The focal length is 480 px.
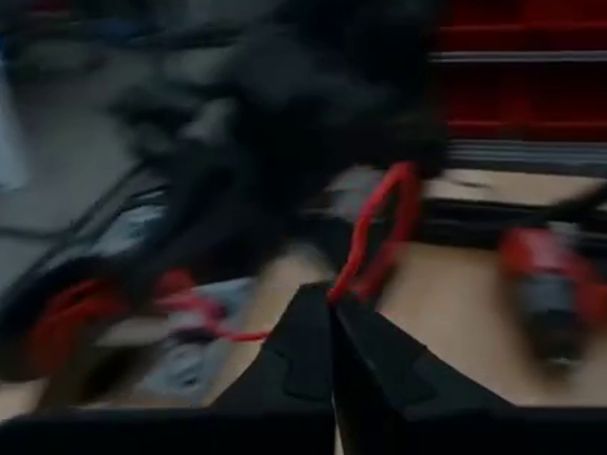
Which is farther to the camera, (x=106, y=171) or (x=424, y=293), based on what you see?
(x=106, y=171)

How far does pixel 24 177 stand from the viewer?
2432mm

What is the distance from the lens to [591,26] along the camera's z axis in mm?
1575

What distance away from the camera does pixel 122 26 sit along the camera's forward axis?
2.84 metres

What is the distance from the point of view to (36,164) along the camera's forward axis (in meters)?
2.61

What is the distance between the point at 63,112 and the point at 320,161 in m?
3.47

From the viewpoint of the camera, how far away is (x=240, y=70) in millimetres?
215

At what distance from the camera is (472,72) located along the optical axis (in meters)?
1.78

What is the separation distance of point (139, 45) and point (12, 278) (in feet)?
5.29

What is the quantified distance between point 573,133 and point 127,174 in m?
1.99

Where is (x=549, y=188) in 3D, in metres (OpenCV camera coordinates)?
(0.322, -0.052, 0.635)

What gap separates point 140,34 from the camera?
2.75 meters

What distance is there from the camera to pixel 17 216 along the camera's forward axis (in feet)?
7.19

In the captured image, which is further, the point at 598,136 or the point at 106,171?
the point at 106,171

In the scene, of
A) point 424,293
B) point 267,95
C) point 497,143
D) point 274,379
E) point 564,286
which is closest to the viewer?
point 274,379

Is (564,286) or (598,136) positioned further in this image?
(598,136)

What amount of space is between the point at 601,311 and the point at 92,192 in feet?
7.58

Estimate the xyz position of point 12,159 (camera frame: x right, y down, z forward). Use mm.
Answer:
(-1433, -333, 2317)

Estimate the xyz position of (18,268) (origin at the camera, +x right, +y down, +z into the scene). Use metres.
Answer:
(-1.132, 0.163, 1.870)

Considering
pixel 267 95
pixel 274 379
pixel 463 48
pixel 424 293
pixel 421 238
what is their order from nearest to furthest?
pixel 274 379
pixel 267 95
pixel 424 293
pixel 421 238
pixel 463 48

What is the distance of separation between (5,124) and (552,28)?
2337mm

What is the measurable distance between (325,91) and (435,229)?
15.58 inches

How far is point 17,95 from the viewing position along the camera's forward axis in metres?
3.52
